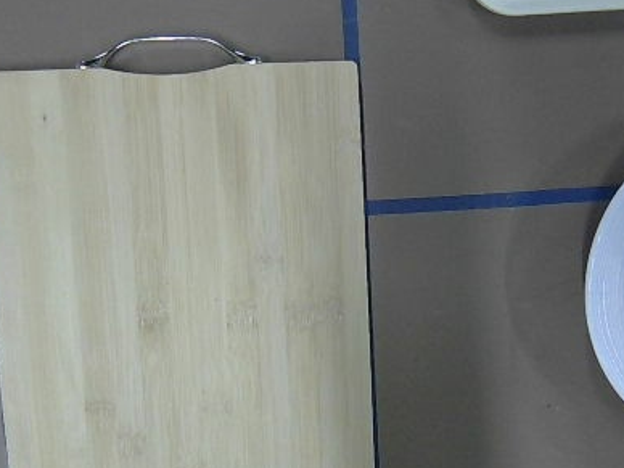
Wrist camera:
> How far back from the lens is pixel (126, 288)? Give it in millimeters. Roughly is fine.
487 mm
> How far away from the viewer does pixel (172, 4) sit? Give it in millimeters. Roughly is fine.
490 mm
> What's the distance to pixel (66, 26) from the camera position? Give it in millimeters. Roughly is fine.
489 mm
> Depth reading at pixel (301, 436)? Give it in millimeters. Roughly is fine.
500 mm
